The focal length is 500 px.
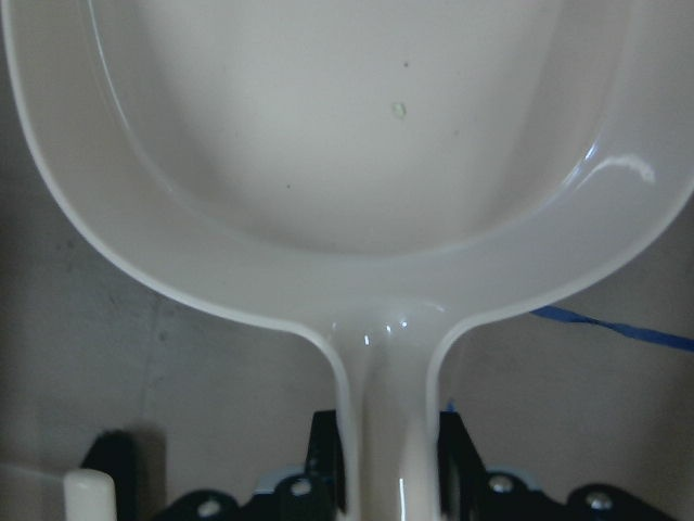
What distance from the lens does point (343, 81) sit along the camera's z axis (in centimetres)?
19.2

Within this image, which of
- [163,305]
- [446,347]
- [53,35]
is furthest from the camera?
[163,305]

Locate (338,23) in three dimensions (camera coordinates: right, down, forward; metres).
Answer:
(-0.004, -0.089, 0.188)

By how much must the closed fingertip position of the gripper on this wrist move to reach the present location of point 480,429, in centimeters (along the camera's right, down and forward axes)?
(9.6, 7.9, 25.1)

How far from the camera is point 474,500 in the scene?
0.109 meters

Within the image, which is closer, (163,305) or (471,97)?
(471,97)

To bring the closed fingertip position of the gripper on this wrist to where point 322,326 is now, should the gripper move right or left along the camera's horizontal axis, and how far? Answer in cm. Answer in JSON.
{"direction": "left", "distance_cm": 2.0}

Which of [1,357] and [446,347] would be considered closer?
[446,347]

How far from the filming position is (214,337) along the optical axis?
1.323 feet

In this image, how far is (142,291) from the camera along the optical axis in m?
0.398

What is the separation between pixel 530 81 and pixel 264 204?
0.113m

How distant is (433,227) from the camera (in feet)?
0.655

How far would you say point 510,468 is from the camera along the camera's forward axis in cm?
41.8

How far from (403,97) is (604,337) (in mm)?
293

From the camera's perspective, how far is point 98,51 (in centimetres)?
18.8

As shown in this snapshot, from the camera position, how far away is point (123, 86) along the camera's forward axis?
0.192 meters

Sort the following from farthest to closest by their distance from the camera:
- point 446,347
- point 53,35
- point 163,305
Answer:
point 163,305 > point 53,35 > point 446,347

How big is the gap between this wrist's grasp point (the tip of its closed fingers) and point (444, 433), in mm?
25

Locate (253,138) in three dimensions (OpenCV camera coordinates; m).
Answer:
(-0.037, -0.049, 0.197)

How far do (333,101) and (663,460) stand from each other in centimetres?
40.9

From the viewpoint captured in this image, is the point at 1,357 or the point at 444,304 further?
the point at 1,357

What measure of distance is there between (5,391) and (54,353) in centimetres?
5.6

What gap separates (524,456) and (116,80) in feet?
1.300

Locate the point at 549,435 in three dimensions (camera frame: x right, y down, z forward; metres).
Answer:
(0.164, 0.141, 0.410)

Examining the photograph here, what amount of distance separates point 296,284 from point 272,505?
81 millimetres

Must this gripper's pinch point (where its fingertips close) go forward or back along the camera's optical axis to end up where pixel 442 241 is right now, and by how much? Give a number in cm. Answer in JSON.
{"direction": "forward", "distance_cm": 3.9}

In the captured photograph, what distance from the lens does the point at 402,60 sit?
0.623 feet
